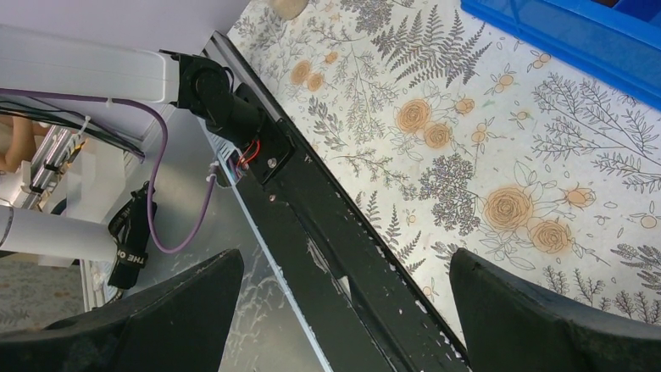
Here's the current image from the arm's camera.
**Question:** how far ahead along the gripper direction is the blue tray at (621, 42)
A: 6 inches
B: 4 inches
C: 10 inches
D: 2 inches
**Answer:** A

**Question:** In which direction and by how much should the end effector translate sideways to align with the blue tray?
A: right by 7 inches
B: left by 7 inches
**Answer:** A

